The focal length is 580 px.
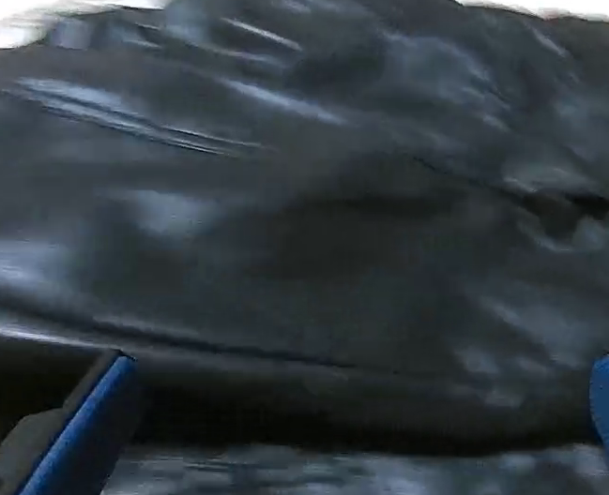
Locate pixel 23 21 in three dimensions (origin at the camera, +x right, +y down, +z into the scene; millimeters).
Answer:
(-188, -143, 327)

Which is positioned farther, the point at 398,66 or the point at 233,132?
the point at 398,66

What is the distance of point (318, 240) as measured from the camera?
194 mm

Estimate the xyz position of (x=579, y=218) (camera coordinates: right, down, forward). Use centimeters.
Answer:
(11.3, -1.1, 22.0)

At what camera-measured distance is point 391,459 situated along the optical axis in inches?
6.53

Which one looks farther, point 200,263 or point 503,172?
point 503,172

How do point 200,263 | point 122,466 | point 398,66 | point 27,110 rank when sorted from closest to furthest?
point 122,466 → point 200,263 → point 27,110 → point 398,66

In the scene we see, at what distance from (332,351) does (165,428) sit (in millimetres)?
57

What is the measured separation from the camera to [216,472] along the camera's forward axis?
0.161 meters

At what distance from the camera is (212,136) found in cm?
21.8

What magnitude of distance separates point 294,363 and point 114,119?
4.67 inches

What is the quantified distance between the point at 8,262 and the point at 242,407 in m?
0.088

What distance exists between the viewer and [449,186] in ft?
0.715

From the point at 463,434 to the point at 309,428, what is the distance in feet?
0.156

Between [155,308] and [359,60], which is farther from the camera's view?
[359,60]

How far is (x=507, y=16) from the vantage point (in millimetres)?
344

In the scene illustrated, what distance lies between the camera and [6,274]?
0.555 ft

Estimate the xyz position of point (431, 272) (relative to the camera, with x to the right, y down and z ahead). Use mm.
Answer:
(43, 9, 196)

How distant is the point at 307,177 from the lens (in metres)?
0.212

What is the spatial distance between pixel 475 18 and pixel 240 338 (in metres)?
0.263

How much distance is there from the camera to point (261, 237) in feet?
0.623

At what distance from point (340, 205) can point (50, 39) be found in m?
0.196

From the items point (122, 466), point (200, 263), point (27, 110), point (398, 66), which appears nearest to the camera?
point (122, 466)
